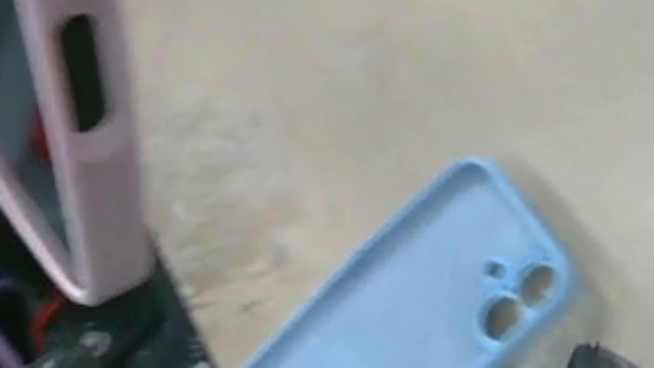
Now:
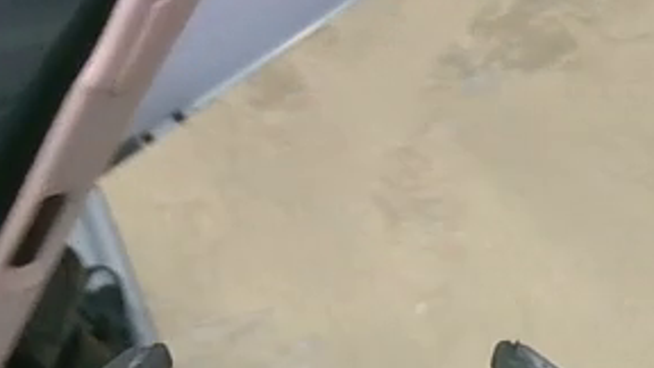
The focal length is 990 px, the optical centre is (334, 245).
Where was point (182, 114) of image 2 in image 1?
out of view
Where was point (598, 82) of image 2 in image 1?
out of view
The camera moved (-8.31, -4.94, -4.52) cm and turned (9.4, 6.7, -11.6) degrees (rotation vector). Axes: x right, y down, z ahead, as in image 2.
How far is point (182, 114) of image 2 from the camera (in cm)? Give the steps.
Match in image 1: out of view, so can't triangulate
Depth by eye ≈ 79.3 cm
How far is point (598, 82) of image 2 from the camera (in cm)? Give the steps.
Match in image 1: out of view, so can't triangulate
Depth by eye ≈ 58.0 cm
